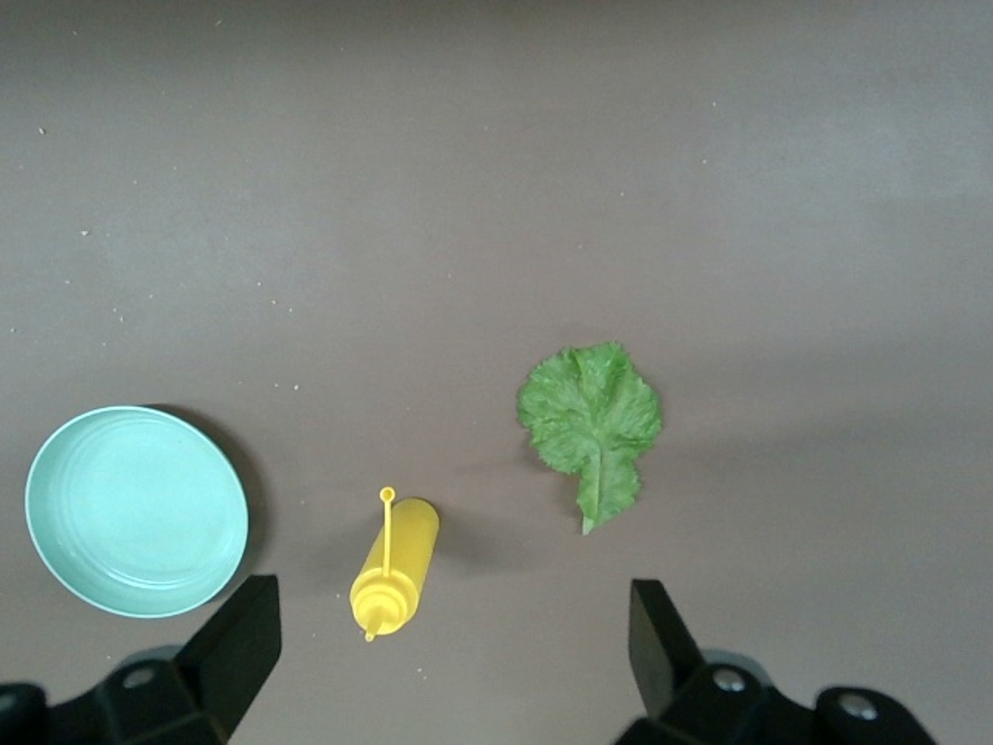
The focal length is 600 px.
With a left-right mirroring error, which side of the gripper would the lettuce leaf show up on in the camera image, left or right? Left
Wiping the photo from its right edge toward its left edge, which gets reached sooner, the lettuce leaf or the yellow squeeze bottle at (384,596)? The lettuce leaf
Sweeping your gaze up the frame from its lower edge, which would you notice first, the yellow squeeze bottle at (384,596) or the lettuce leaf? The yellow squeeze bottle
